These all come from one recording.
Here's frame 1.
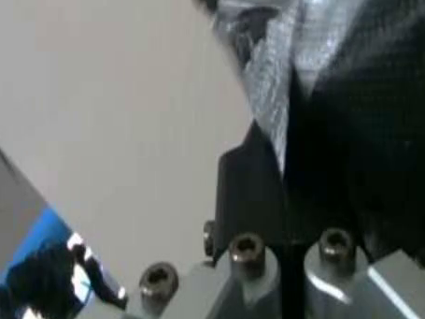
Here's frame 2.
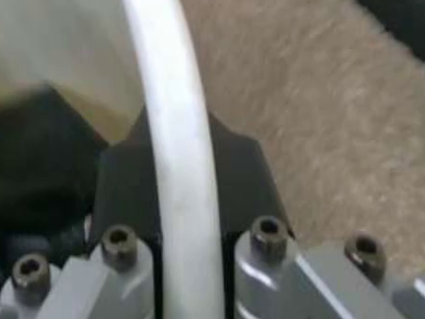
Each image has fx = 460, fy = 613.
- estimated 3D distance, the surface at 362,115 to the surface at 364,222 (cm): 6.9
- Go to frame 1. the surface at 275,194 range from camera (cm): 11.1
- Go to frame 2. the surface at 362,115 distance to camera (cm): 42.1
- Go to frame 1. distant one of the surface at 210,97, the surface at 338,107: surface at 210,97
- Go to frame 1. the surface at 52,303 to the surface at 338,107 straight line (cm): 110.4
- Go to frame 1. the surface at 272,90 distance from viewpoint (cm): 11.4
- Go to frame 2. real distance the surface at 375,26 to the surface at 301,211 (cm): 14.6
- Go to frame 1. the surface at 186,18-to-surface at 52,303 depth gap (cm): 92.7
